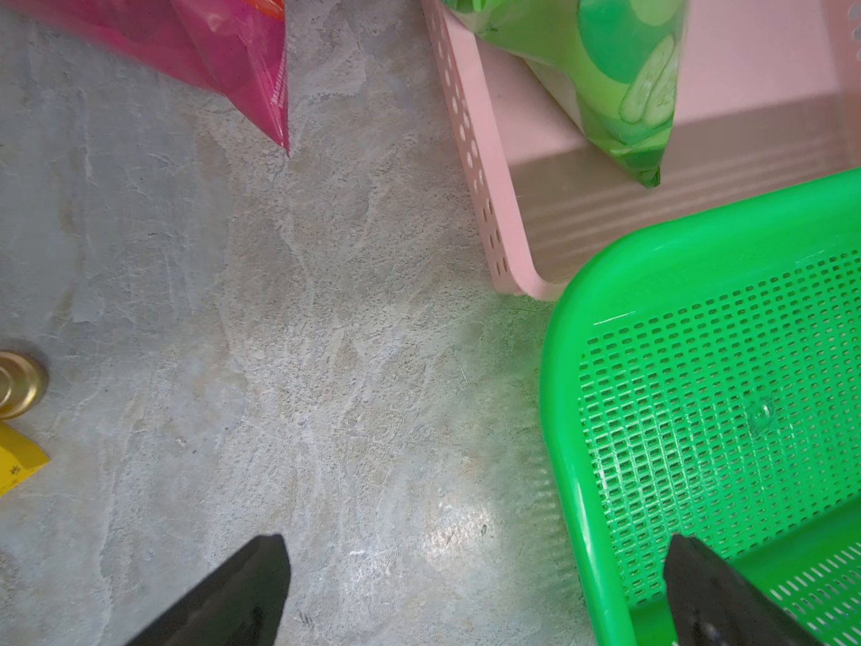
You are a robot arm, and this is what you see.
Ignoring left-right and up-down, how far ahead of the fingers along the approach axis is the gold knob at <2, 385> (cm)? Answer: 9.0 centimetres
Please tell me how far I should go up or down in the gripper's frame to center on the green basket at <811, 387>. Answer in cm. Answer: Down: 9.3 centimetres
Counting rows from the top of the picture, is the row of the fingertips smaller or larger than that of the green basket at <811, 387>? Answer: Larger
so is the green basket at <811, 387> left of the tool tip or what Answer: No
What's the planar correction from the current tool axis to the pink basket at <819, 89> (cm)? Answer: Right: 26.1 centimetres / up: 8.9 centimetres
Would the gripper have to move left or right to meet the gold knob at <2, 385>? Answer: Left
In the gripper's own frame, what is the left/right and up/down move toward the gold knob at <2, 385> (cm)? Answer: Left: 21.8 centimetres / down: 2.3 centimetres
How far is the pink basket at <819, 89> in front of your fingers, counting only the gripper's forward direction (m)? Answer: 0.292 metres
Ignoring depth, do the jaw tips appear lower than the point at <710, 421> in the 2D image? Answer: Yes
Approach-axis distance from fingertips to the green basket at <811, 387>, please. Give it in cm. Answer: 18.2 centimetres
